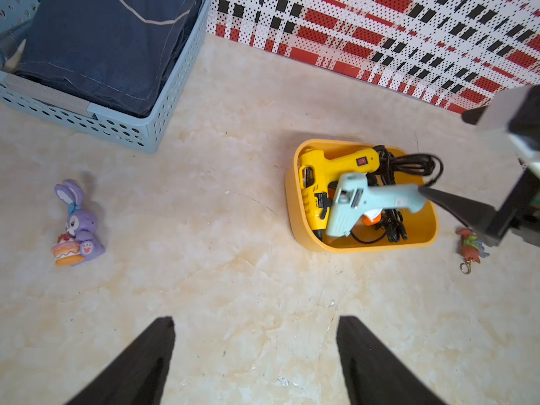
Looking at this photo, what's the depth of point (x=254, y=300)? Roughly is fine.
Answer:
309 millimeters
Looking at this photo, what's the depth of point (x=299, y=270)? Roughly is fine.
Answer:
345 millimeters
Looking at this photo, what's the depth of point (x=277, y=392)? Roughly is fine.
Answer:
284 millimeters
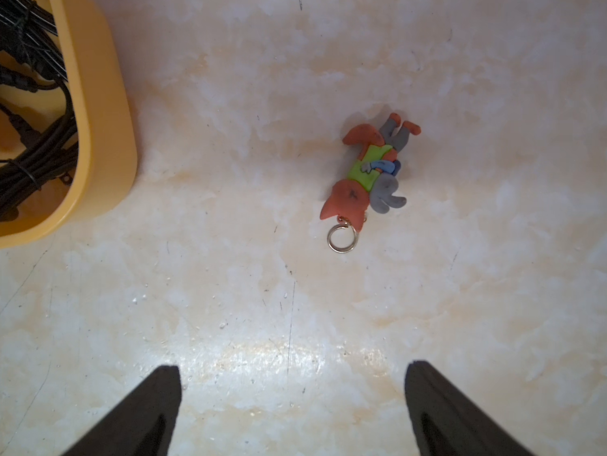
Looking at this photo, what's the depth of point (x=569, y=341)? Roughly is fine.
Answer:
223 millimeters
Looking at this photo, what's the depth of point (x=403, y=394)? Roughly is fine.
Answer:
221 millimeters
Looking at this photo, what's the depth of point (x=489, y=115)? Roughly is fine.
Answer:
204 millimeters
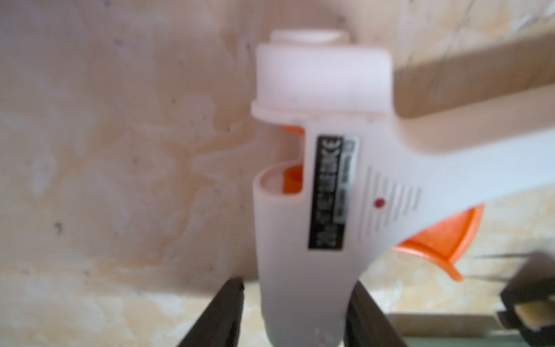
Looking at this photo, what's the depth of point (x=95, y=179)? Roughly is fine.
Answer:
78 millimeters
Looking at this photo, what's the depth of point (x=131, y=277)? Roughly is fine.
Answer:
97 millimeters
Looking at this photo, what's the depth of point (x=214, y=101)? Roughly is fine.
Answer:
66 millimeters
